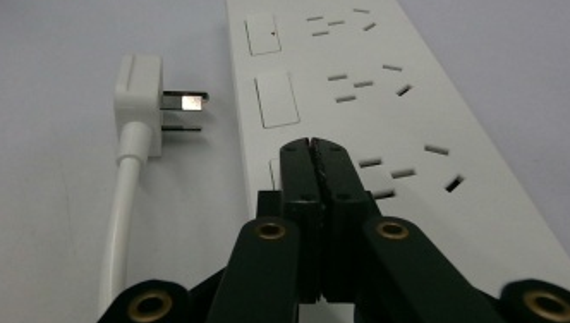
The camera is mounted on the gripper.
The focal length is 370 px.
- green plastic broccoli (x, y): Green plastic broccoli not visible.
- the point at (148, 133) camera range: 141mm.
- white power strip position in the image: (359, 86)
